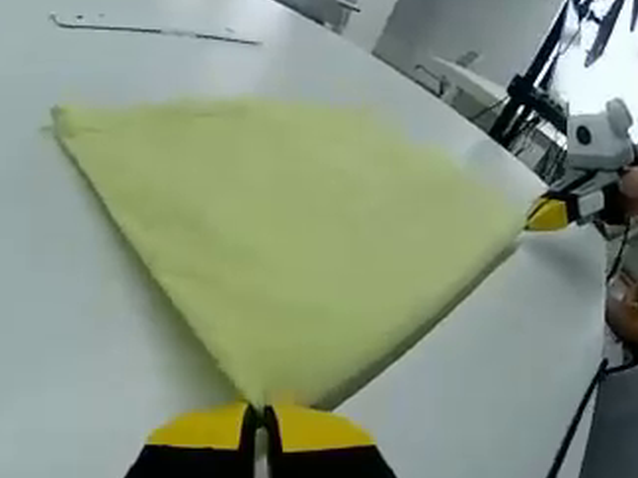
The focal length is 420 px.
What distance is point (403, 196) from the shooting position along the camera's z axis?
12.67 inches

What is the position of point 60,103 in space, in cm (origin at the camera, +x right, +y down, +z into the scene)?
(-16.6, -8.9, 22.3)

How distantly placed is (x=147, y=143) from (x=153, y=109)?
0.182ft

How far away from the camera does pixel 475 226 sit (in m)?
0.347

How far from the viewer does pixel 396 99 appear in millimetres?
629

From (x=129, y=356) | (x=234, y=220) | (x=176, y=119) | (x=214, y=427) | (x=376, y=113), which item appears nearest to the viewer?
(x=214, y=427)

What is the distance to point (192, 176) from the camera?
0.706 ft

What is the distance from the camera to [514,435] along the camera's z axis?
185 millimetres

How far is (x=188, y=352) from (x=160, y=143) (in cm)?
14.0

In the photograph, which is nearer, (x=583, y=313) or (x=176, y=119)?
(x=176, y=119)

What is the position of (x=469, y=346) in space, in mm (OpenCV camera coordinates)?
(88, 61, 225)

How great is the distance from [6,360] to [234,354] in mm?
81

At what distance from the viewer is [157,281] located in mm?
160

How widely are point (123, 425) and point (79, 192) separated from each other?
118 millimetres

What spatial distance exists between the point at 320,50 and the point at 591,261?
1.858 ft

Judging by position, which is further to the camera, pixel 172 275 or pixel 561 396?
pixel 561 396

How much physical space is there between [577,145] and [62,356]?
1.644ft

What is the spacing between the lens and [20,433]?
9.0 centimetres

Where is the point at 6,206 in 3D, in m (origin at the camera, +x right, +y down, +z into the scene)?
(-0.137, -0.014, 0.147)

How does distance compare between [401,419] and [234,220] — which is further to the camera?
[234,220]

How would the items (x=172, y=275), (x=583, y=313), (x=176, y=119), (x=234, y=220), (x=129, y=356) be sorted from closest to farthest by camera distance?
1. (x=129, y=356)
2. (x=172, y=275)
3. (x=234, y=220)
4. (x=176, y=119)
5. (x=583, y=313)

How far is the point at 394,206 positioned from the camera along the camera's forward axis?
300 mm

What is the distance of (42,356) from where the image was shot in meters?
0.112
